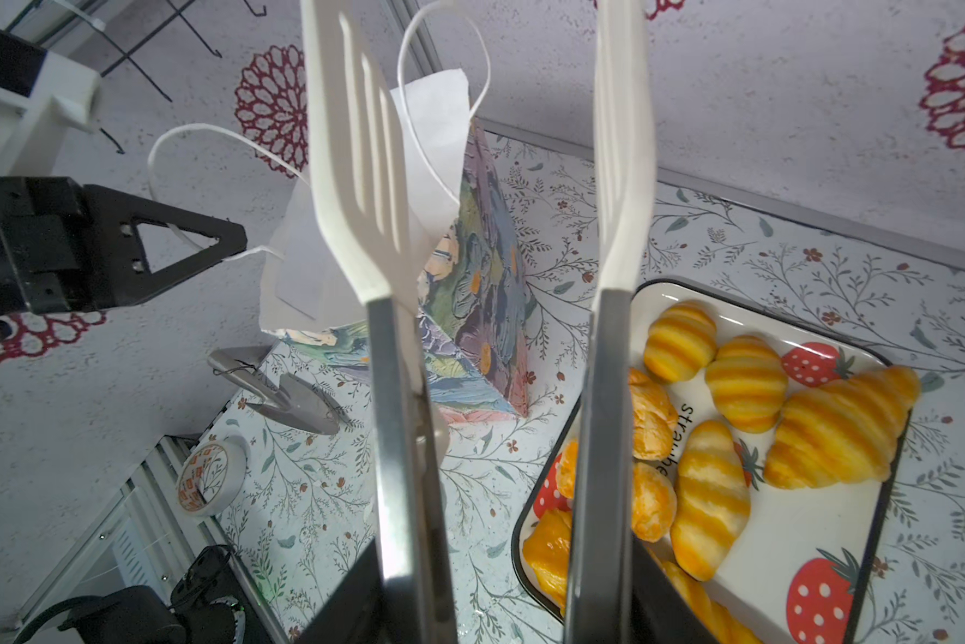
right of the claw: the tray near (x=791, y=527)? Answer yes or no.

Yes

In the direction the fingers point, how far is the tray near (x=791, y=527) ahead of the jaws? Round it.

Approximately 6 inches

